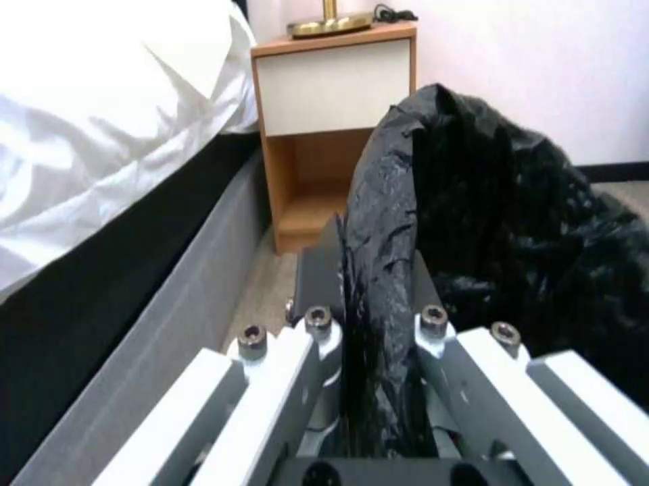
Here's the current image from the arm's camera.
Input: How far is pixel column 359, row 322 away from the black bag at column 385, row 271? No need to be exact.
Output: About 15 millimetres, straight-line.
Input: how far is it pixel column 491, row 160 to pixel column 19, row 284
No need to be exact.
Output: About 428 millimetres, straight-line.
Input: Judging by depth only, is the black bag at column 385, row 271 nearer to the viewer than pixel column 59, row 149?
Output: yes
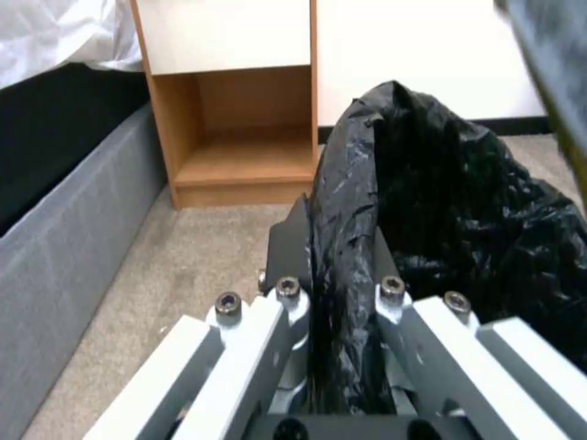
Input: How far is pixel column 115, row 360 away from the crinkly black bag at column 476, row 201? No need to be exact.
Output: About 564 millimetres, straight-line.
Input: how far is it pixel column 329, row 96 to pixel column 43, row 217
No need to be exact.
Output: About 821 millimetres, straight-line.
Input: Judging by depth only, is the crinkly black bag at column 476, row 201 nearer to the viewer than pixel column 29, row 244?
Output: yes
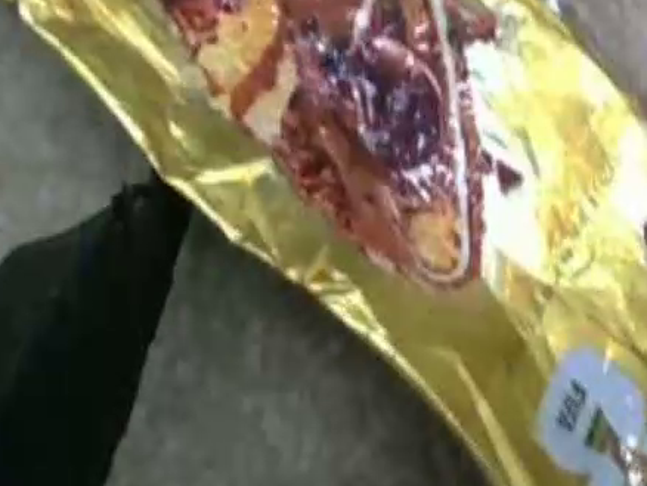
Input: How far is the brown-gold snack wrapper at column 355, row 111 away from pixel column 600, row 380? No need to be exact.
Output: About 51 millimetres, straight-line.
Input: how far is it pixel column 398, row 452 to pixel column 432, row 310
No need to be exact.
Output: About 21 millimetres, straight-line.
